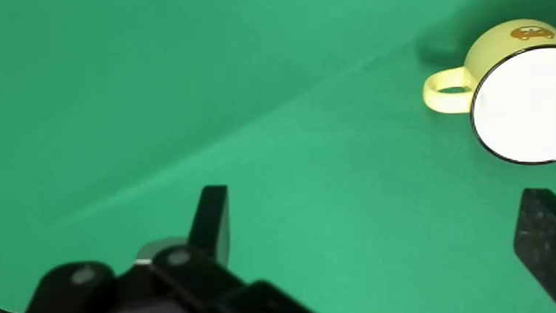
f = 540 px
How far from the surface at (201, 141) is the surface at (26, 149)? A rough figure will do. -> 20 centimeters
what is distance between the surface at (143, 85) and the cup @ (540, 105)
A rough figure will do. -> 35 centimeters
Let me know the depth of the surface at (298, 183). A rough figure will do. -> 55 centimeters
